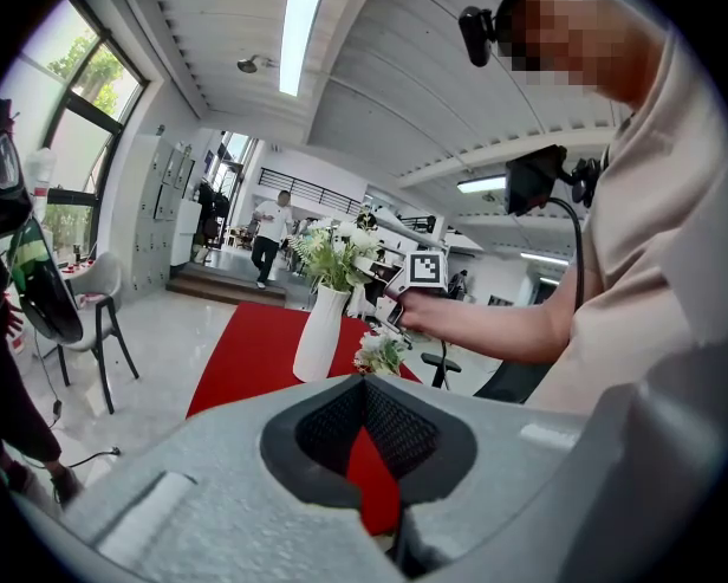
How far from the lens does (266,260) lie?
2723mm

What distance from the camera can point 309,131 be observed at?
6.566 feet

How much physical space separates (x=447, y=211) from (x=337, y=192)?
5.863m

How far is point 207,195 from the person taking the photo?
232.2 cm

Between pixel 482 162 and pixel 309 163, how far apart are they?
7806 millimetres

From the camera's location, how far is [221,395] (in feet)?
0.929

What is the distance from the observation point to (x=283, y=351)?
508 mm

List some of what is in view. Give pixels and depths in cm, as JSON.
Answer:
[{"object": "vase", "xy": [317, 336], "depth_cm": 38.6}]

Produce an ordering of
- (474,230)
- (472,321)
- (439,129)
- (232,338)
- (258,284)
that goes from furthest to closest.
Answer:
1. (474,230)
2. (258,284)
3. (439,129)
4. (232,338)
5. (472,321)

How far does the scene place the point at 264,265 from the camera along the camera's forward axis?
8.962 feet

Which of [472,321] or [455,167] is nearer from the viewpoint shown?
[472,321]

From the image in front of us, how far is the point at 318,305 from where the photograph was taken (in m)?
0.386

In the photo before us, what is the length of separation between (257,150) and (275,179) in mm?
1571

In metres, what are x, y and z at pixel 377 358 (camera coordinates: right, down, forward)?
(0.039, 0.198, 0.506)

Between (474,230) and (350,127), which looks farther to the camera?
(474,230)

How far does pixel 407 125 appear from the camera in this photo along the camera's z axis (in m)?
1.757

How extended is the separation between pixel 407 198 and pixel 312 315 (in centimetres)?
396.2

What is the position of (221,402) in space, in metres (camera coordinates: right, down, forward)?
(-0.280, 0.222, 0.267)
